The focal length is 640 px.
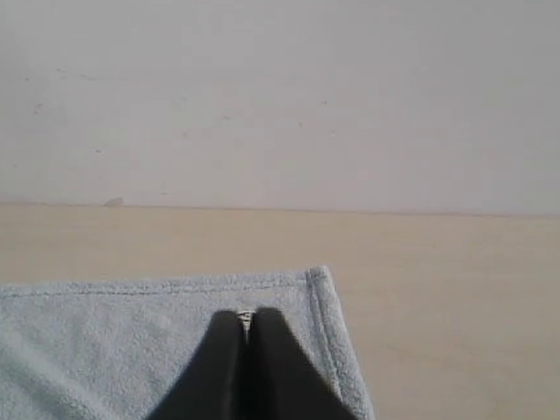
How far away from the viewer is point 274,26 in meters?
0.62

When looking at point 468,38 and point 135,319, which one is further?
point 468,38

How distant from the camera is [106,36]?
0.64 metres

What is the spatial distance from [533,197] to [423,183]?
0.370 feet

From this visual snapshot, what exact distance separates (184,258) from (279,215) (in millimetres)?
132

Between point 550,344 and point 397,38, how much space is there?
305 mm

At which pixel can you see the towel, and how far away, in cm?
[7, 380], 44.5 cm

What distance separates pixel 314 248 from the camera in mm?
628

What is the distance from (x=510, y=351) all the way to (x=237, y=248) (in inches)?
10.31

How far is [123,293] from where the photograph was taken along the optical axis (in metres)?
0.54

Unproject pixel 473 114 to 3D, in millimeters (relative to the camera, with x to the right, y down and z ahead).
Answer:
(193, -95, 645)

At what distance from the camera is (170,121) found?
0.67m

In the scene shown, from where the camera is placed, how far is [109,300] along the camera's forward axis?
536mm

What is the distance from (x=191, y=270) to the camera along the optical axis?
588 mm

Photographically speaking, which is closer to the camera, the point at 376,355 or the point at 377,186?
the point at 376,355

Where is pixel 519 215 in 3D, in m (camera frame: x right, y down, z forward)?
(0.253, 0.006, 0.693)

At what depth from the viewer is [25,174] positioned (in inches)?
28.11

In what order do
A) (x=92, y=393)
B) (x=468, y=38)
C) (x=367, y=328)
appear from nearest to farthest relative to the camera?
1. (x=92, y=393)
2. (x=367, y=328)
3. (x=468, y=38)
